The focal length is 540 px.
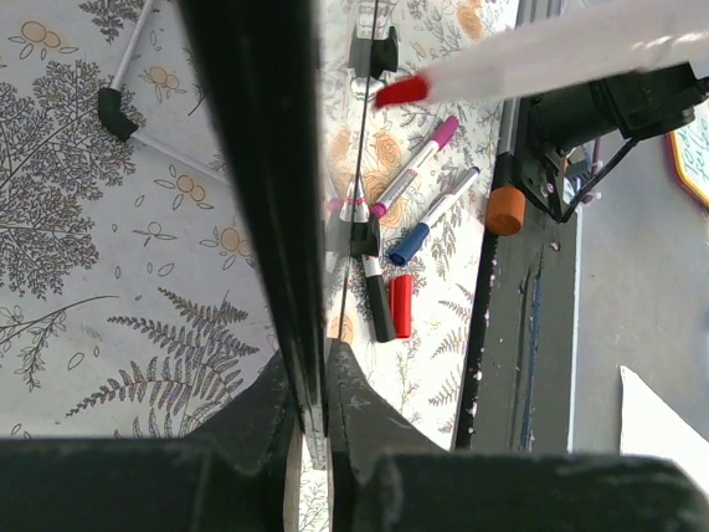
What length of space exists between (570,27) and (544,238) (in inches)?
18.27

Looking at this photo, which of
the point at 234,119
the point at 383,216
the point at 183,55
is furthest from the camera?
the point at 383,216

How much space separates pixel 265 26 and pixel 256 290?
250 millimetres

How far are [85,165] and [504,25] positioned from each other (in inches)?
19.14

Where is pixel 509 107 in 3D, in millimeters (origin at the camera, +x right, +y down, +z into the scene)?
(150, -154, 533)

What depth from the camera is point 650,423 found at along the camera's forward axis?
55.5 cm

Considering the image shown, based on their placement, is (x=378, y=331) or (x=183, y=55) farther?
(x=378, y=331)

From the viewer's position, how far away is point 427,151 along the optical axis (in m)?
0.410

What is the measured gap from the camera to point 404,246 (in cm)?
36.4

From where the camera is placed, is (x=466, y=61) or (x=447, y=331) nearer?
(x=466, y=61)

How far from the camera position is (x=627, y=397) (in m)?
0.537

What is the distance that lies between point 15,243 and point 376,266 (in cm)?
20.0

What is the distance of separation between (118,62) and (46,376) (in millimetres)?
158

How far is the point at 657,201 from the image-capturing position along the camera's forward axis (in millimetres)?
749

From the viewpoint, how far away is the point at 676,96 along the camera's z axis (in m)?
0.444

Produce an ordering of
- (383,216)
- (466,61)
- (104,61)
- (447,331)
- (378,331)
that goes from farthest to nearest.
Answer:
(447,331) > (383,216) > (378,331) > (104,61) > (466,61)

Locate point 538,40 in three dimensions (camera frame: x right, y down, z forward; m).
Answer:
(0.022, -0.027, 0.067)

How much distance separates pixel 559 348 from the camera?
47.4cm

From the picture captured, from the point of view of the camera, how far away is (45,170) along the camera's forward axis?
0.742 ft

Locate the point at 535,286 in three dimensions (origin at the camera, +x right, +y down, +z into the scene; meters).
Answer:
(0.157, 0.018, 0.477)

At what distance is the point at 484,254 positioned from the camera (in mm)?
443

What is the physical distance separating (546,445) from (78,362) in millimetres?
353
